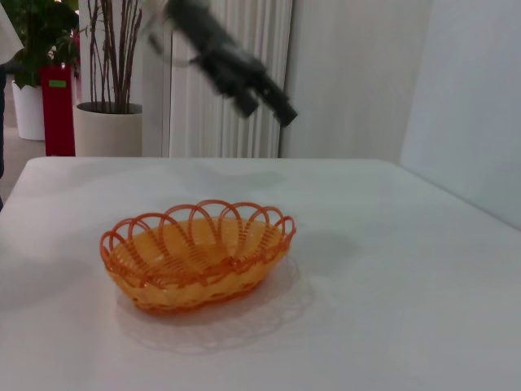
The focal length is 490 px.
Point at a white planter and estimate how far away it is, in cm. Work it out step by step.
Position in the image: (28, 98)
Opposite edges: (26, 86), (32, 139)
Size in pixels = sqrt((32 - 26)^2 + (139 - 86)^2) = 53 px
True size: about 31.2 cm
Distance = focal length * true size / size in pixels = 490 * 31.2 / 53 = 288.5 cm
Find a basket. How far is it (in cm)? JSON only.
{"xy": [185, 265], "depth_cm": 43.1}
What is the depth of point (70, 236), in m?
0.485
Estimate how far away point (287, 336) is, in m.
0.358
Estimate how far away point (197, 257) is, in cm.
44.2
